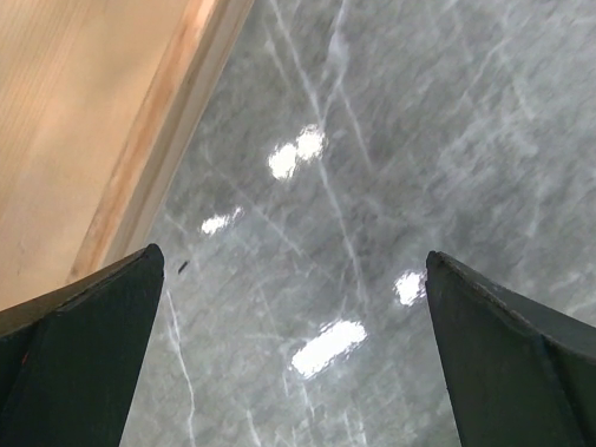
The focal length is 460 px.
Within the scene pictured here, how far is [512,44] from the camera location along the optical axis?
0.281m

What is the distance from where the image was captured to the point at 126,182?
0.266 meters

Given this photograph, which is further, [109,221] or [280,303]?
[280,303]

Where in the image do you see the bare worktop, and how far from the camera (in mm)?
[466, 98], 287 mm

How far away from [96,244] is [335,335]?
16.0cm

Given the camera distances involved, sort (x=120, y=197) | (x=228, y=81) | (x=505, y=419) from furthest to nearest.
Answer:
1. (x=228, y=81)
2. (x=120, y=197)
3. (x=505, y=419)

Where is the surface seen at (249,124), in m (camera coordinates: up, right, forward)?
(0.066, -0.032, 0.306)

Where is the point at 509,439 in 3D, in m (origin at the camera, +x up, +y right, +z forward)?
(-0.041, 0.040, 0.088)

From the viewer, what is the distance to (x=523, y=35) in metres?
0.280

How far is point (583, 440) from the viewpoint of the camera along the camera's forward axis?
0.065m

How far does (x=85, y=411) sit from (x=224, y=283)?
0.213 metres

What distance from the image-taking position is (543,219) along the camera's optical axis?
28.8cm

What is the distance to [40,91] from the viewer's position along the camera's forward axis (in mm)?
317

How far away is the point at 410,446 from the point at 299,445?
75mm

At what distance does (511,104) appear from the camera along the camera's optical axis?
284 millimetres

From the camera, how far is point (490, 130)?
0.287 m

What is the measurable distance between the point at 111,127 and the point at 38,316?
0.814ft

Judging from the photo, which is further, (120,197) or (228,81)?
(228,81)
